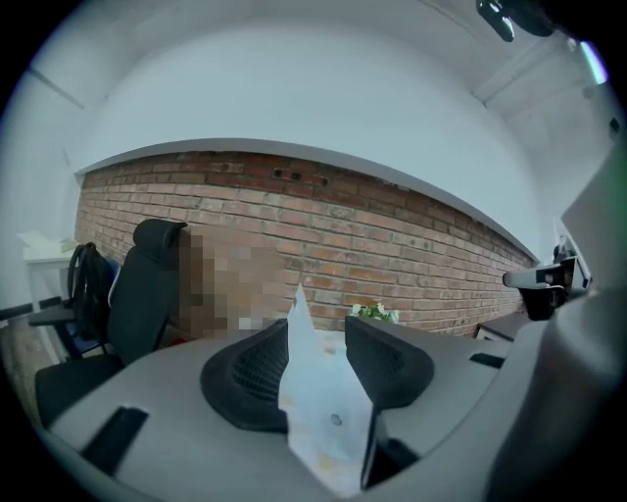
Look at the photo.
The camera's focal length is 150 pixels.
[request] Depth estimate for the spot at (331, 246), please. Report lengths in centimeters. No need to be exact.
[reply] 58 centimeters
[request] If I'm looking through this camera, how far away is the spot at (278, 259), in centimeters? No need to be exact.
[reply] 56 centimeters
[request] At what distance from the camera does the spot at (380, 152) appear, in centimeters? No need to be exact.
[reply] 44 centimeters
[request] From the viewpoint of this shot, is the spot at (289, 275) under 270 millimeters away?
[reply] Nope
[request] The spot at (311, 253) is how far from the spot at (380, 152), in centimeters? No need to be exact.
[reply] 46 centimeters
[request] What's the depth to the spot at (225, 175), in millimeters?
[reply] 540 millimeters
